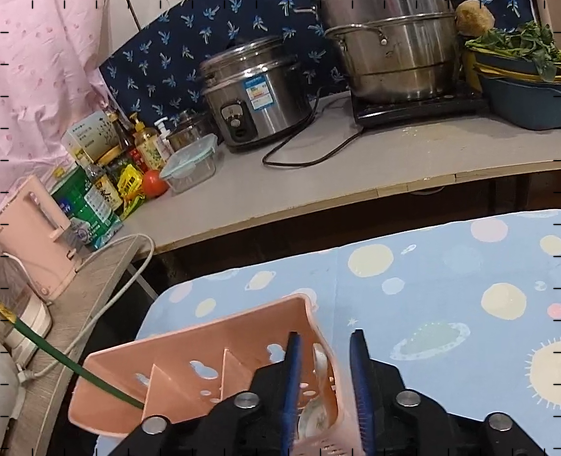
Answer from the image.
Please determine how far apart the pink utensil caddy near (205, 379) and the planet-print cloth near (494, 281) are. 0.28 metres
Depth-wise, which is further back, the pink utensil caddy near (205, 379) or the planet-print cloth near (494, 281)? The planet-print cloth
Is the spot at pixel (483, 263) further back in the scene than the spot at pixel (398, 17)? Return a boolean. False
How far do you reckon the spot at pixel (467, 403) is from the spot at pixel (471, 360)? 0.04 metres
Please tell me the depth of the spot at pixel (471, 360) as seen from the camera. 0.20 metres
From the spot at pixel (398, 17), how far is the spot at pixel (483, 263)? 0.45 metres
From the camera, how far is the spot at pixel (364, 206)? 0.46 metres
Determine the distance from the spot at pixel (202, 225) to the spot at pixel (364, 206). 0.28 metres
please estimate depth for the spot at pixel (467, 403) 0.17 metres
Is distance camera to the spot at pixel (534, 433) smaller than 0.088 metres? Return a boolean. False
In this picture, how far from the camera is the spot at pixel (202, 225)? 0.53 metres
